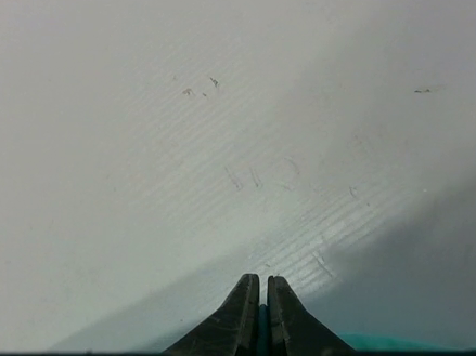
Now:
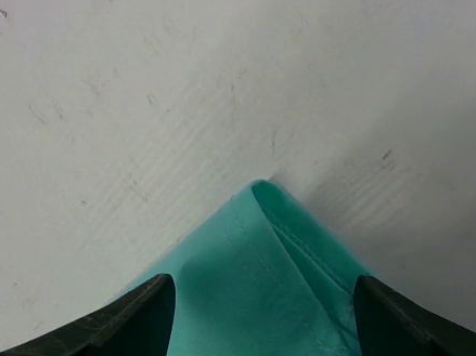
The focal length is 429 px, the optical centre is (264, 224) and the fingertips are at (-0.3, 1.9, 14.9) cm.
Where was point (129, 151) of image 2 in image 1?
[321, 230]
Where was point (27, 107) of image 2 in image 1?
[223, 169]
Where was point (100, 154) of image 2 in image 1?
[291, 226]
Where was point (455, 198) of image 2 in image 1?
out of view
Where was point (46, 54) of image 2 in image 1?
[251, 127]
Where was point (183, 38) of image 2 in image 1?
[396, 145]
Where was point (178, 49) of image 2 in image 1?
[388, 153]
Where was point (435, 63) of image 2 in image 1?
out of view
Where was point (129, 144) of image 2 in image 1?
[322, 224]
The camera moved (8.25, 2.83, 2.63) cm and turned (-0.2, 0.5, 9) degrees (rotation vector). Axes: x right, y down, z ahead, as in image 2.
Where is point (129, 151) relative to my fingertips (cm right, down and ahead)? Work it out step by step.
In image 1: (321, 230)
Lens distortion: small
Without the rotation = (321, 230) rotated by (0.2, -0.5, -9) degrees = (317, 220)
Parallax in x = 317 − 129 = 188 px
Pixels from centre = 317 − 264 = 53 px
Depth = (focal length × move right − pixels from centre × move ahead) ÷ parallax = (429 × 8.25 − 53 × 2.63) ÷ 188 = (3539.25 − 139.39) ÷ 188 = 3399.86 ÷ 188 = 18.1 cm
Right of the camera = (x − centre x) × depth ÷ focal length = (129 − 264) × 18.1 ÷ 429 = -5.7 cm
Down from the camera = (y − centre y) × depth ÷ focal length = (151 − 224) × 18.1 ÷ 429 = -3.1 cm
Offset = (right, down, depth) − fingertips = (-5.7, -3.1, 18.1) − (-0.3, 1.9, 14.9) = (-5.4, -5.0, 3.2) cm
Between the fingers? no
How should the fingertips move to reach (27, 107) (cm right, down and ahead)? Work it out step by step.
In image 1: (223, 169)
Lens distortion: small
Without the rotation = (223, 169) rotated by (0.2, -0.5, -9) degrees = (211, 175)
Parallax in x = 211 − 27 = 184 px
Pixels from centre = 211 − 264 = -53 px
Depth = (focal length × move right − pixels from centre × move ahead) ÷ parallax = (429 × 8.25 − (-53) × 2.63) ÷ 184 = (3539.25 − (-139.39)) ÷ 184 = 3678.64 ÷ 184 = 20.0 cm
Right of the camera ≈ -11.2 cm
Down from the camera ≈ -5.5 cm
Offset = (right, down, depth) − fingertips = (-11.2, -5.5, 20.0) − (-0.3, 1.9, 14.9) = (-10.9, -7.4, 5.1) cm
Between the fingers? no
